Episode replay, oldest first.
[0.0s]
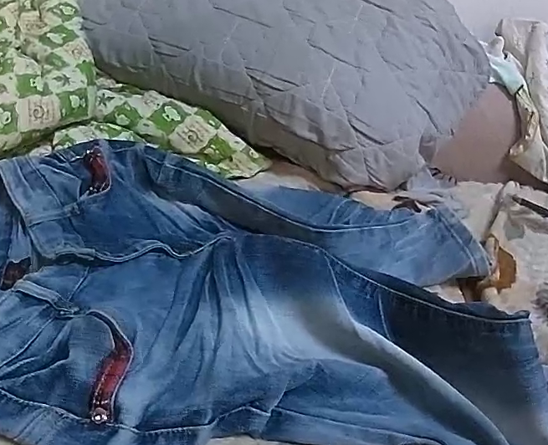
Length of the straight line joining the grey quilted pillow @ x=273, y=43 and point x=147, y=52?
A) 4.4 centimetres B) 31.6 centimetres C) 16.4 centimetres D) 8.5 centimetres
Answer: C) 16.4 centimetres
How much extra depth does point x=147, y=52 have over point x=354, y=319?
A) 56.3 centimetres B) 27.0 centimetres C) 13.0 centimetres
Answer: B) 27.0 centimetres
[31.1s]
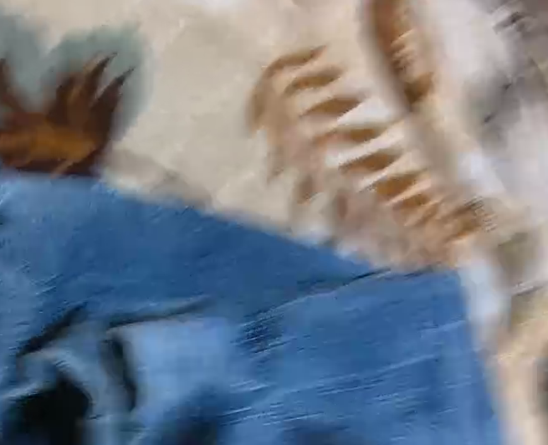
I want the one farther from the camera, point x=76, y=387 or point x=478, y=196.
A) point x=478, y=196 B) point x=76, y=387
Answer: A) point x=478, y=196
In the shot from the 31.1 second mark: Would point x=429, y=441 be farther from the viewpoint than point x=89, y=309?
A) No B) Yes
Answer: B) Yes
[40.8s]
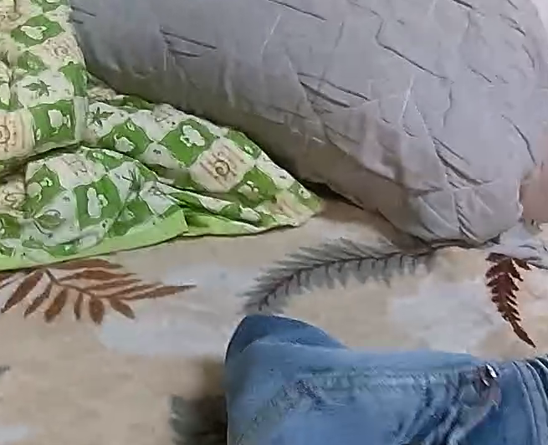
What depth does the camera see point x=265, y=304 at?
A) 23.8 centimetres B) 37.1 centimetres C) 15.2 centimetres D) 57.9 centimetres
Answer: B) 37.1 centimetres
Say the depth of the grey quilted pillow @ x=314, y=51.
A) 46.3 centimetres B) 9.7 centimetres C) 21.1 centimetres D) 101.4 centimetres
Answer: A) 46.3 centimetres
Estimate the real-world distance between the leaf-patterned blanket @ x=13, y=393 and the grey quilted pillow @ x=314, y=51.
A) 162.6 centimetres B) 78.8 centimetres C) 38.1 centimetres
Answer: C) 38.1 centimetres
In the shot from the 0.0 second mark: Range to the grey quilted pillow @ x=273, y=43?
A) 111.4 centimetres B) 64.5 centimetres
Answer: B) 64.5 centimetres
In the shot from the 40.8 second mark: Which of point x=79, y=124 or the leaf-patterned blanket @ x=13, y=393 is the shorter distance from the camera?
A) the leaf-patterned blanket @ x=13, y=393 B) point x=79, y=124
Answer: A) the leaf-patterned blanket @ x=13, y=393
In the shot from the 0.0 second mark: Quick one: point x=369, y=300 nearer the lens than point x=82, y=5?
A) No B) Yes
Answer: B) Yes
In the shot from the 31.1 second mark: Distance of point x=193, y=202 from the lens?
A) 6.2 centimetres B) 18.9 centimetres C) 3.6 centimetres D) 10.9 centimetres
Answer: B) 18.9 centimetres
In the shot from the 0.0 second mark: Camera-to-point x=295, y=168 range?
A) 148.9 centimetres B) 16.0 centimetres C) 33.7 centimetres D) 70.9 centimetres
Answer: D) 70.9 centimetres
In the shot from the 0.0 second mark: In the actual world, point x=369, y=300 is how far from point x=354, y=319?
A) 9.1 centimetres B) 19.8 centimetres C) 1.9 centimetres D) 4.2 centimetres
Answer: D) 4.2 centimetres
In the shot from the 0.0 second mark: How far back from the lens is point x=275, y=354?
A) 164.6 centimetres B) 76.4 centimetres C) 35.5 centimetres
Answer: C) 35.5 centimetres
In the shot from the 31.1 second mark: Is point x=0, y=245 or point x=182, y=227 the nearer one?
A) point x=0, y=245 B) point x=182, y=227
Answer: A) point x=0, y=245
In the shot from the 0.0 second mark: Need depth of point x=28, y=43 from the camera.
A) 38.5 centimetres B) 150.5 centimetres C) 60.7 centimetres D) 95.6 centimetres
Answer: C) 60.7 centimetres
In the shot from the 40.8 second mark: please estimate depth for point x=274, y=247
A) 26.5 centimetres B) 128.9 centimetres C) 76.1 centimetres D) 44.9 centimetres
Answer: D) 44.9 centimetres
